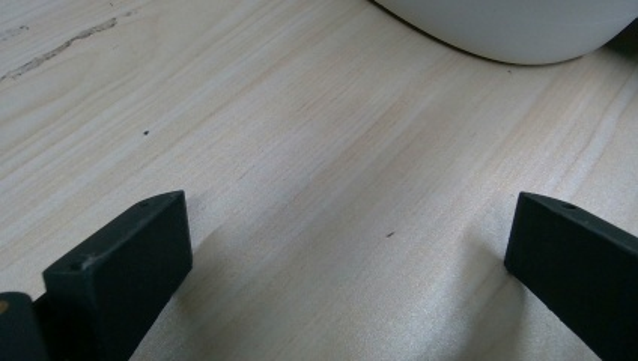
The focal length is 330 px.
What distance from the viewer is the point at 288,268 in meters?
0.098

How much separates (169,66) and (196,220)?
0.070 metres

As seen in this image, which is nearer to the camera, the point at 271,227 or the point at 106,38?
the point at 271,227

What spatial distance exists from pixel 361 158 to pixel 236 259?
0.053 metres

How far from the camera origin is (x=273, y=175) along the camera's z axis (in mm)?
111

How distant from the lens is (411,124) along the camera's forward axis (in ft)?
0.395

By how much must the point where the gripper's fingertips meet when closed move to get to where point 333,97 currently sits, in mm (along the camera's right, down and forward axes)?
(-4, -40, 13)

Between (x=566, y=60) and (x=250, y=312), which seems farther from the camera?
(x=566, y=60)

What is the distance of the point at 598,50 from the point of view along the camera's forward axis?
137 mm

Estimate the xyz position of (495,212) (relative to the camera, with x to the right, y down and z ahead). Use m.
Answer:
(0.057, 0.010, 0.105)

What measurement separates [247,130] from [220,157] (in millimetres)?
14

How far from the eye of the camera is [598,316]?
0.063 meters

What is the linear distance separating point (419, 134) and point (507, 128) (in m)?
0.033

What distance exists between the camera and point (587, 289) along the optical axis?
0.212 ft

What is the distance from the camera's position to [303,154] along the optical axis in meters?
0.115

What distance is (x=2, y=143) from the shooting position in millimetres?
117

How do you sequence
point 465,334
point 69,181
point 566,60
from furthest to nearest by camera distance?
point 566,60 → point 69,181 → point 465,334

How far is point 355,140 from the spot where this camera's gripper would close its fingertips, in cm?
2.3

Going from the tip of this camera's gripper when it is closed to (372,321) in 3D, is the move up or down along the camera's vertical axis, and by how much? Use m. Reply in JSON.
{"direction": "down", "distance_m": 0.032}

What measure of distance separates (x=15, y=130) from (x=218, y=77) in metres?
0.076

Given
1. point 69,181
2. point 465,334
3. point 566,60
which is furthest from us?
point 566,60

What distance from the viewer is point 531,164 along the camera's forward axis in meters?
0.113

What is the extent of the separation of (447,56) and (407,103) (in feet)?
0.105

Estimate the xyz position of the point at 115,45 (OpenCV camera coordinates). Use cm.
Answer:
(-8.8, -5.8, 13.9)

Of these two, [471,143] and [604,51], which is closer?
[471,143]

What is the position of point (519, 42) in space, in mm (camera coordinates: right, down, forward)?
(75, -52, 121)

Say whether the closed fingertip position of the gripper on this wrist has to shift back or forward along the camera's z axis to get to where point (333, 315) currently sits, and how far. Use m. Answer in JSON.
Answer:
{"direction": "back", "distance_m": 0.022}
